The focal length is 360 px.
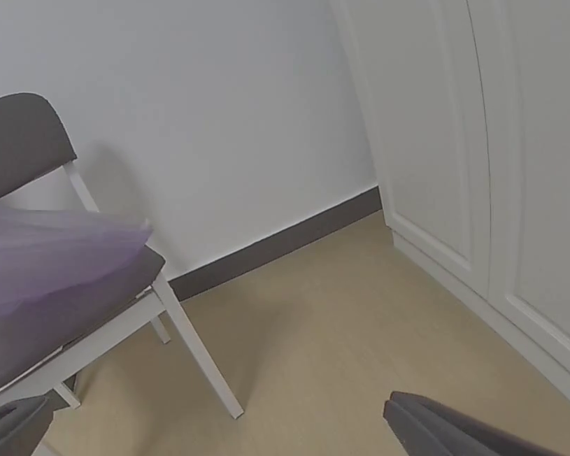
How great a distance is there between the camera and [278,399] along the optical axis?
75.9cm

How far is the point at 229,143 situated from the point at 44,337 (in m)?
0.73

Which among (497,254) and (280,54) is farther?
(280,54)

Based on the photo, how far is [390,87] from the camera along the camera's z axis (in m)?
0.72

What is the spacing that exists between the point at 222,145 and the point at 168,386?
26.59 inches

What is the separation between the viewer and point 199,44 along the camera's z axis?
872 millimetres

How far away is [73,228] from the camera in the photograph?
1.431ft

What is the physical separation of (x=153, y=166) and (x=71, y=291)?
0.52 m

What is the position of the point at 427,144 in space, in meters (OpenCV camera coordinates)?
(0.282, -0.160, 0.693)

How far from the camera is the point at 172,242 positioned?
1.07m

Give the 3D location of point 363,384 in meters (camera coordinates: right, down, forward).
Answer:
(0.173, 0.327, 0.737)

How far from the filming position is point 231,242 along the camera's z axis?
1.14 meters

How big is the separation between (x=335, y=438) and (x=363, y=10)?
83.2 cm

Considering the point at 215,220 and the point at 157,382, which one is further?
the point at 215,220

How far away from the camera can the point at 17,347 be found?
0.42m

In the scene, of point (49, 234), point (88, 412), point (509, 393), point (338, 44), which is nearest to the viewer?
point (49, 234)

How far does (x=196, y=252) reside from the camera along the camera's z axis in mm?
1114

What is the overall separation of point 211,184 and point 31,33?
65.3cm

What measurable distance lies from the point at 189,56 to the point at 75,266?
2.187ft

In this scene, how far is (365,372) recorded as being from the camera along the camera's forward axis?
76.0cm

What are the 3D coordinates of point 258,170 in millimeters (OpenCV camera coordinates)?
(-78, -172, 1076)

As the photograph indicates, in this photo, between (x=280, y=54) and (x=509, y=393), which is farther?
(x=280, y=54)

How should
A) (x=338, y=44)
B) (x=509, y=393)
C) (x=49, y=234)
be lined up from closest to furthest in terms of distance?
(x=49, y=234)
(x=509, y=393)
(x=338, y=44)
